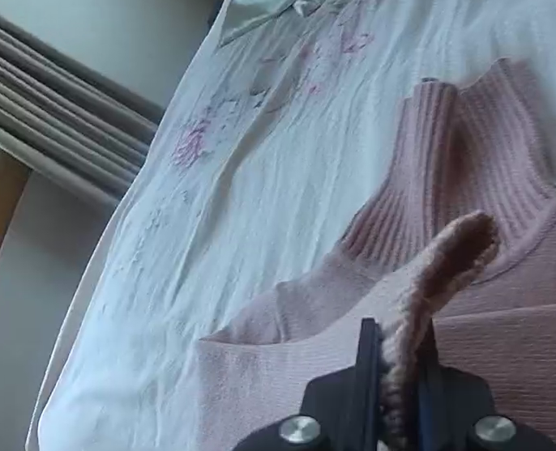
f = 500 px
What's the z-distance of the ribbed collar seen at (475, 153) from the camera? [cm] Just the number.
=> 33
Say which is nearer to the lens: the surface at (62, 224) or the surface at (160, 134).
=> surface at (160, 134)
what is the distance from camera to the surface at (187, 100) minus the distance to the surface at (468, 76)
[cm] Just the number.
=> 58
Give me the range from the camera to the surface at (339, 439). [cm] Just the number.
=> 8
camera distance: the surface at (293, 41) less than the surface at (357, 398)?
=> no
Say how far the surface at (339, 439) is from the surface at (187, 100). [cm] Just the number.
=> 93
